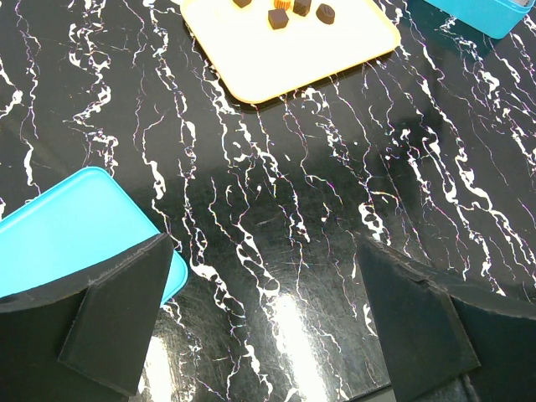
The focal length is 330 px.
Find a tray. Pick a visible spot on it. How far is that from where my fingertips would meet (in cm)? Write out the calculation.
Where the fingertips would meet: at (265, 246), depth ≈ 14.9 cm
Tray: at (261, 62), depth ≈ 48.2 cm
Ahead = object depth - fingertip depth = 48.2 - 14.9 = 33.3 cm
Right of the fingertips ≈ -0.9 cm
Down from the fingertips ≈ -22.9 cm
Total distance = √(ahead² + right² + down²) = √(33.3² + (-0.9)² + (-22.9)²) = 40.4 cm
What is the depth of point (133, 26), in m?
0.480
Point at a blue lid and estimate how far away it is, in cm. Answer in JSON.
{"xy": [85, 221], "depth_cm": 36.8}
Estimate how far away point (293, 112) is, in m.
0.462
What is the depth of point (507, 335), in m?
0.058
